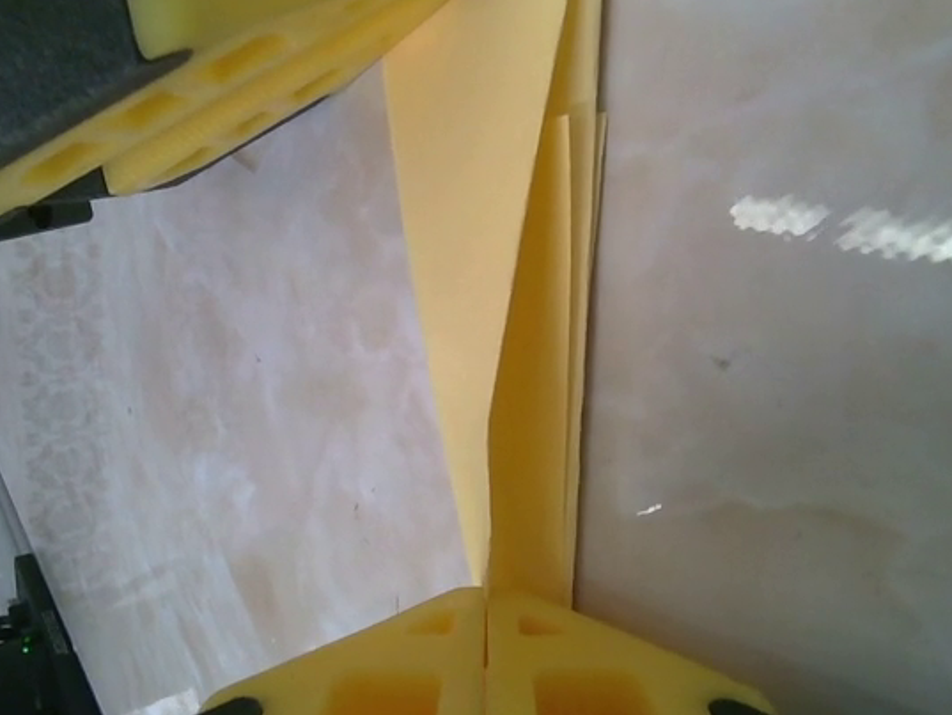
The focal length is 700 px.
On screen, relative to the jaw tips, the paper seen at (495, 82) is higher.
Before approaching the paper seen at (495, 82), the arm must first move 0.00 m to the right and 0.07 m up.
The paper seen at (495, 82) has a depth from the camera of 0.09 m.
